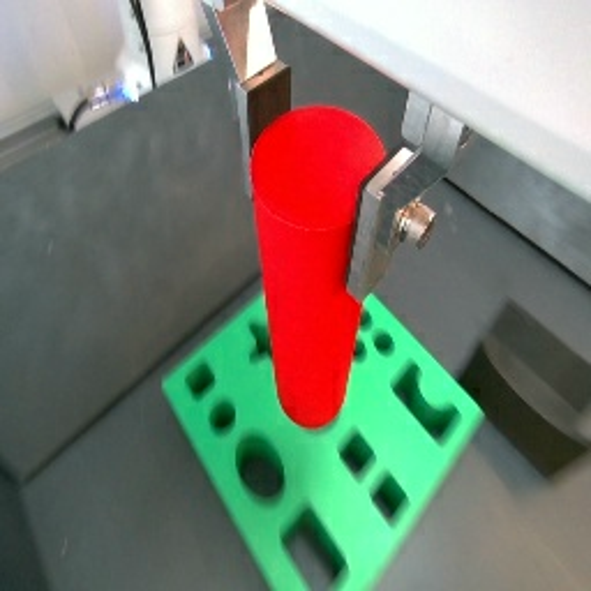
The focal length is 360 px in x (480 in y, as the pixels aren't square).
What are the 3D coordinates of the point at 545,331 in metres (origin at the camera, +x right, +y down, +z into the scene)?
(0.296, 0.029, 0.411)

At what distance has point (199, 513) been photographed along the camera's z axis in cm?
35.5

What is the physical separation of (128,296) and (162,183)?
105 mm

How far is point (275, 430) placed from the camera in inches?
13.57

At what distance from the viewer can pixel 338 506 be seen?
314 millimetres

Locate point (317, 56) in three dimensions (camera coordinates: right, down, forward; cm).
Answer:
(4.1, -25.5, 50.5)

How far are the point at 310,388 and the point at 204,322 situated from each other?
27.5 cm

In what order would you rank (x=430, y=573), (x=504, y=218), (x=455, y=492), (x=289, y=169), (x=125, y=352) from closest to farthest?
(x=289, y=169)
(x=430, y=573)
(x=455, y=492)
(x=125, y=352)
(x=504, y=218)

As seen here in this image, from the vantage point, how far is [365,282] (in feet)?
0.447

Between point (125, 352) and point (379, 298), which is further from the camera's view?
point (379, 298)

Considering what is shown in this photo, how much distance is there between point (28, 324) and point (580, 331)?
2.088 ft

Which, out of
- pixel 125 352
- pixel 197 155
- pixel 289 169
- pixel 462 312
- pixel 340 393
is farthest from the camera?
pixel 462 312

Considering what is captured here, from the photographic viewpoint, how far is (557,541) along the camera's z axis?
13.59 inches

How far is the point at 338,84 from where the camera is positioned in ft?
1.775

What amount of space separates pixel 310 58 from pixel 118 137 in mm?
269

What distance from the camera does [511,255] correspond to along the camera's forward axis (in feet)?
1.702

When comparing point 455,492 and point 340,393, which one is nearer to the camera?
point 340,393

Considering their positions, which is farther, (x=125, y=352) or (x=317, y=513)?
(x=125, y=352)

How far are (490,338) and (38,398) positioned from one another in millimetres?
510

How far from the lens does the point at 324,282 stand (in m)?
0.146

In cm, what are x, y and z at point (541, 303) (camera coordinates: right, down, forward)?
(33.8, 0.6, 47.9)

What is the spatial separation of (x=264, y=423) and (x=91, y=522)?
0.186 m

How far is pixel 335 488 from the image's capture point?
1.053 ft
